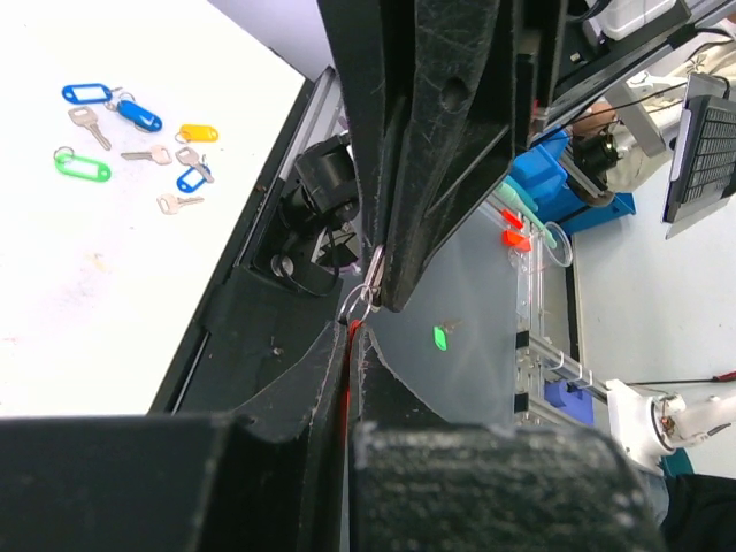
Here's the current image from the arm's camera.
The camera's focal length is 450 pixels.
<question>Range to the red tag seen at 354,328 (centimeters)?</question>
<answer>13.7</answer>
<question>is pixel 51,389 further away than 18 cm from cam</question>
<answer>yes</answer>
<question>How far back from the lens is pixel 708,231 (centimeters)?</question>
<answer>216.9</answer>
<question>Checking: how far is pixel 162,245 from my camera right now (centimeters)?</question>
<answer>48.0</answer>
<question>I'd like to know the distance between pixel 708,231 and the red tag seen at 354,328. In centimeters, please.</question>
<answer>264.3</answer>
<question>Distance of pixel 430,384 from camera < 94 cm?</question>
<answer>yes</answer>
